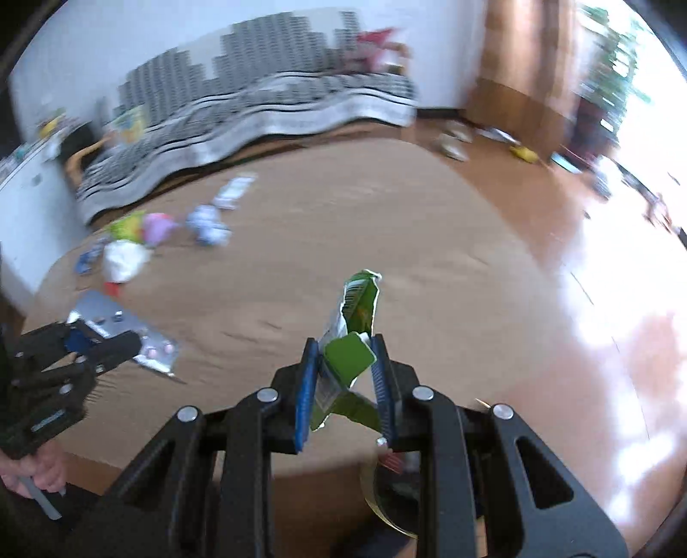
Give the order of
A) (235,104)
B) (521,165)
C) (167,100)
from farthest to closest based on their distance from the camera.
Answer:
(521,165) > (167,100) > (235,104)

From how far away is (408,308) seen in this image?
258 mm

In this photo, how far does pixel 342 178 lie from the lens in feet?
1.355

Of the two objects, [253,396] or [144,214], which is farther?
[144,214]

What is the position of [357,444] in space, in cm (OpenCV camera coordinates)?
(1.0, 13.2, 18.5)

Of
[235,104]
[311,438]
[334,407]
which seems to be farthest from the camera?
[235,104]

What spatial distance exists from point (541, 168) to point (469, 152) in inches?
21.02

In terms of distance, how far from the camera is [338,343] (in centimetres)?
10.4

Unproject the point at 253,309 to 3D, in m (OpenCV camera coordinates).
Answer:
(-0.099, 0.030, 0.273)

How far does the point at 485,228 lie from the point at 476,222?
0.016 meters

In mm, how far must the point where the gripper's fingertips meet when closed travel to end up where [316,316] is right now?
136

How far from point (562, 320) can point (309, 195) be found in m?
0.392

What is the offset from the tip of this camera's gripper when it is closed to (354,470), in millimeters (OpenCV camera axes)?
(6, 116, 42)

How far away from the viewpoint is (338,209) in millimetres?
362

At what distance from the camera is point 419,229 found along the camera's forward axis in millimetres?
325

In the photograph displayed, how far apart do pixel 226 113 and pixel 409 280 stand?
3.199 feet

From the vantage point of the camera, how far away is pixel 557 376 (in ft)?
0.644

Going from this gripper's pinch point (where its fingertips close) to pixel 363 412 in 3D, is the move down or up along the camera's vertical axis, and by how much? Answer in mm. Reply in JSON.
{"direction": "down", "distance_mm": 24}

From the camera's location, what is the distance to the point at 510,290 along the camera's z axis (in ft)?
0.844

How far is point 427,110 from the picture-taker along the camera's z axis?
5.434 feet

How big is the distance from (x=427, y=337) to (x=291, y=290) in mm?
150

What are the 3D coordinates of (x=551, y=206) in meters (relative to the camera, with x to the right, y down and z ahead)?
(1.080, -0.390, 1.027)

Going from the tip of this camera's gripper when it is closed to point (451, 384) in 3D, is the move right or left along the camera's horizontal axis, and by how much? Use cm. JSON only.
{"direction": "right", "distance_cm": 9.3}

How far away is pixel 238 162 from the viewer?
3.034ft

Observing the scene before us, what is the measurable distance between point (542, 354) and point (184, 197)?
24.89 inches

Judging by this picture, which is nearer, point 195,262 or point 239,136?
point 195,262

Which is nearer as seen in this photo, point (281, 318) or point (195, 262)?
point (281, 318)
